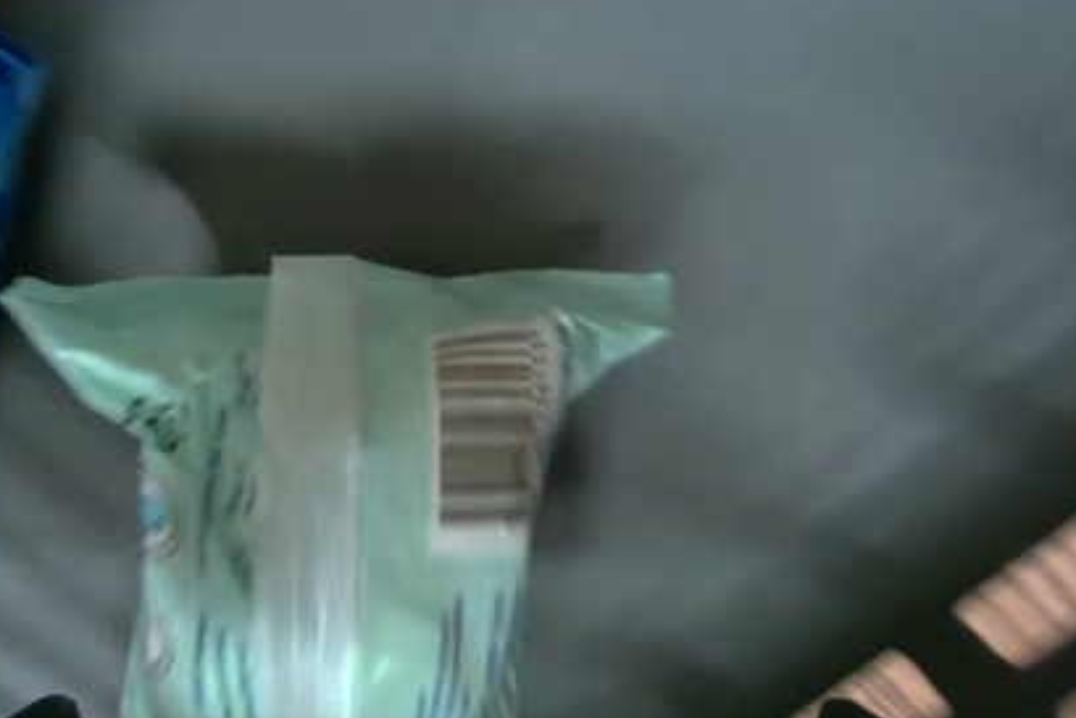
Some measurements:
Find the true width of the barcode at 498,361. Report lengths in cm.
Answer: 1.4
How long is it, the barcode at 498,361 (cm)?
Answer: 2.7
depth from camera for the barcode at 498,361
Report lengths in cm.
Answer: 10.4
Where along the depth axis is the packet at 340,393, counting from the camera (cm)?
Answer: 10.3
